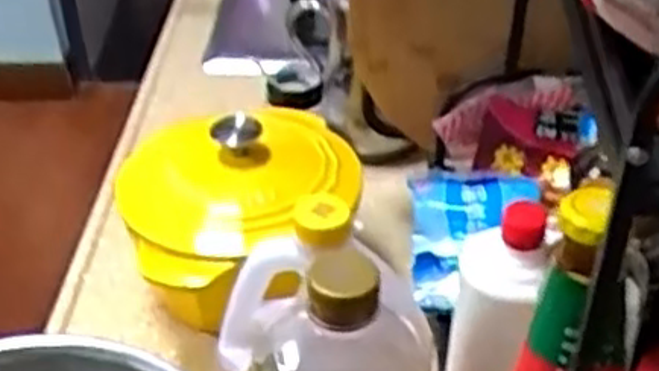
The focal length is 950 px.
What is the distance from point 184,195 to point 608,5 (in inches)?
16.66

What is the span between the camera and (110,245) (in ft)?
2.885

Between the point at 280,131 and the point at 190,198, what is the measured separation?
10.2 cm

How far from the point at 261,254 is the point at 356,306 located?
150mm

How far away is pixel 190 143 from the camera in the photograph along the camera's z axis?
2.556 feet

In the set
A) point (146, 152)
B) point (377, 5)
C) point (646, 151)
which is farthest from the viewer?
point (146, 152)

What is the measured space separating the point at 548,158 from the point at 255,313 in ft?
1.136

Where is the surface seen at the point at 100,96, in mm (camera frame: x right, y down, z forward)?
(-563, -218, 2362)

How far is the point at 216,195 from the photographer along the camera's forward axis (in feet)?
2.558

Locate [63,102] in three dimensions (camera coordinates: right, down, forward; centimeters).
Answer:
(-66.2, -20.5, 238.3)

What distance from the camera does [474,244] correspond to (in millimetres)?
666

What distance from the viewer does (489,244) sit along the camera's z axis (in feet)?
2.118

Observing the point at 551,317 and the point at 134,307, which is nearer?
the point at 551,317

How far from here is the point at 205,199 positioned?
75.9 cm

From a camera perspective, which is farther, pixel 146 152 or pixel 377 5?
pixel 146 152

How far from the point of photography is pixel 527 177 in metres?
0.847

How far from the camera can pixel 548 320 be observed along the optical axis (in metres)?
0.502

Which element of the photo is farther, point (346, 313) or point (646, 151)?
point (346, 313)

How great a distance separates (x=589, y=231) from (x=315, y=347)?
16.9cm

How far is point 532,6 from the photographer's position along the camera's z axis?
75.7cm

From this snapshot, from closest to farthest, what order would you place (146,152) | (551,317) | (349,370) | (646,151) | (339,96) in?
(646,151)
(551,317)
(349,370)
(146,152)
(339,96)

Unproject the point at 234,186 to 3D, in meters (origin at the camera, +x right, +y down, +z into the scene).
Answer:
(-0.077, 0.001, 0.772)

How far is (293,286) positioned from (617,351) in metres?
0.199
